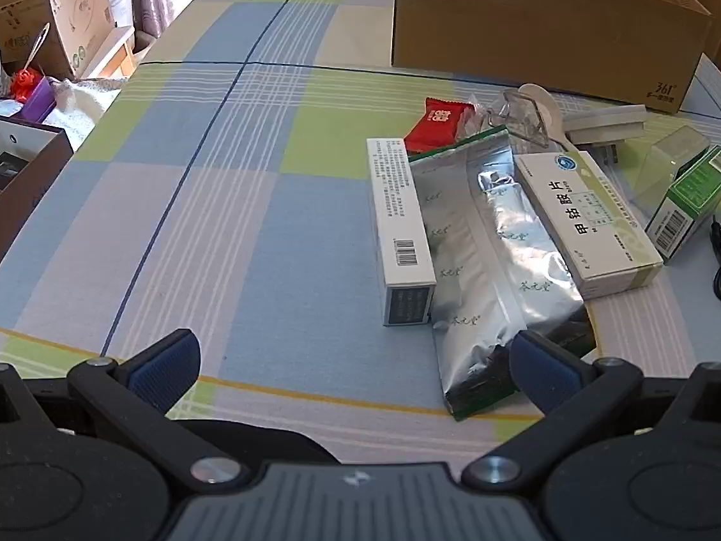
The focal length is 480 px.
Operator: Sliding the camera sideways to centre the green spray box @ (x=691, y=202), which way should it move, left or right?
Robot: right
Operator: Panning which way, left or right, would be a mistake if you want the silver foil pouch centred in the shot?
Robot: left
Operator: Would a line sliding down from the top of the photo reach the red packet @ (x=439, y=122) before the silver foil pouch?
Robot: yes
